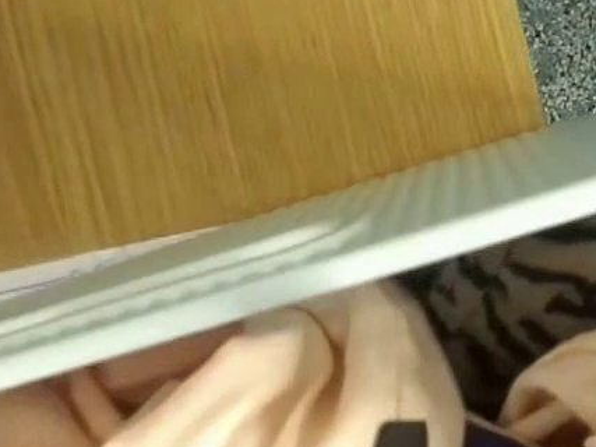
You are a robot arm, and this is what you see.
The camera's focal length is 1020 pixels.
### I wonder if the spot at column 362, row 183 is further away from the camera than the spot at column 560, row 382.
Yes

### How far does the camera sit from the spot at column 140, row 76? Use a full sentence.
The depth of the spot at column 140, row 76 is 330 mm.

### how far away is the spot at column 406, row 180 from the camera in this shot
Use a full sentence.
The camera depth at the spot at column 406, row 180 is 276 mm.

